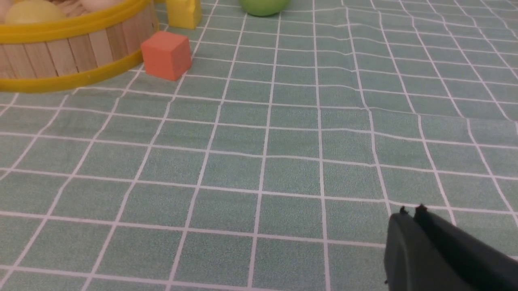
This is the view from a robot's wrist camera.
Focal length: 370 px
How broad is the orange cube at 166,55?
Roughly 5.3 cm.
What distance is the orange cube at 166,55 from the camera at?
Roughly 37.0 cm.
